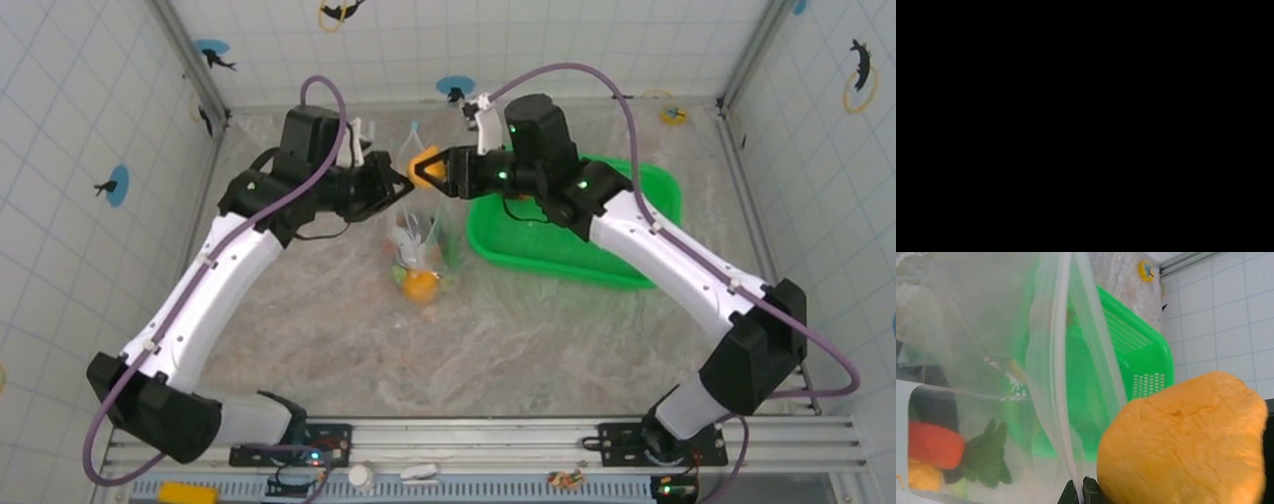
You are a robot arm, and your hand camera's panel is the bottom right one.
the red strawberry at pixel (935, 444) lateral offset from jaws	Left: 16.1 centimeters
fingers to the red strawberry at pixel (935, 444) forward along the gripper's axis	16.8 centimeters
